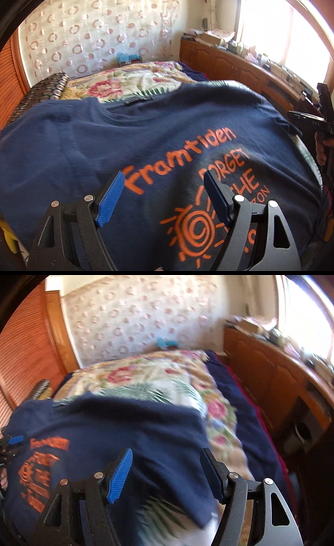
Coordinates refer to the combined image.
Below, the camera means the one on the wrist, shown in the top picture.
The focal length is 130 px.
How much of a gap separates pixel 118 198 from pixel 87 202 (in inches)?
1.20

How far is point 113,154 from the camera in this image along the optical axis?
0.467ft

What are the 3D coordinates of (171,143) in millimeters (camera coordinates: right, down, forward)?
(10, 4, 173)

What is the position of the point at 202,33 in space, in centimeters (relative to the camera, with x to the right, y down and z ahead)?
(52.0, -145.4, 124.1)

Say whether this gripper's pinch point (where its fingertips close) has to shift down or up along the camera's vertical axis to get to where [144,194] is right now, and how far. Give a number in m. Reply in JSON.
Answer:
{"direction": "down", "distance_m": 0.023}

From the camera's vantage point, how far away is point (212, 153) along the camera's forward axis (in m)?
0.166

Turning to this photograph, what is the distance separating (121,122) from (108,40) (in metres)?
1.742

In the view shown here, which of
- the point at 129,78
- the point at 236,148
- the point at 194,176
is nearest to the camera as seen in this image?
the point at 194,176

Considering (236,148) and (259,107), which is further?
(259,107)

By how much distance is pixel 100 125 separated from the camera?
0.174 metres

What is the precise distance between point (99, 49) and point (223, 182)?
6.176 feet

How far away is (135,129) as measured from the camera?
0.183 m

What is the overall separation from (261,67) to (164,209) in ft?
5.266

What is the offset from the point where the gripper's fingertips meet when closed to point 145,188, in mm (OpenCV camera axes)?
(-20, 18, 3)

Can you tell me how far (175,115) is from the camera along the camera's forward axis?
0.209 meters

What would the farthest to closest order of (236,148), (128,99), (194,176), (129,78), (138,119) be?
(129,78) → (128,99) → (138,119) → (236,148) → (194,176)

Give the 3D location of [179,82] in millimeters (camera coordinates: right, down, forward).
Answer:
(112, -413, 845)

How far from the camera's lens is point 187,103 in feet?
0.766

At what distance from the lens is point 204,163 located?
154 millimetres

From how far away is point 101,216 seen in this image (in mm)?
61

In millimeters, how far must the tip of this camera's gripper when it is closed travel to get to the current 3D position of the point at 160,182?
16

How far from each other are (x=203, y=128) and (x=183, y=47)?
2.031 metres

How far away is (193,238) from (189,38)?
2128 millimetres

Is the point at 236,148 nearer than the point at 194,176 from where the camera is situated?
No

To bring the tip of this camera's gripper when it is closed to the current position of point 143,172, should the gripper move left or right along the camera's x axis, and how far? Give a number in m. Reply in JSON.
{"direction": "left", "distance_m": 0.023}

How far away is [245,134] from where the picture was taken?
0.640 feet

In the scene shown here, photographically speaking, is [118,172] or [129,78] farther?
[129,78]
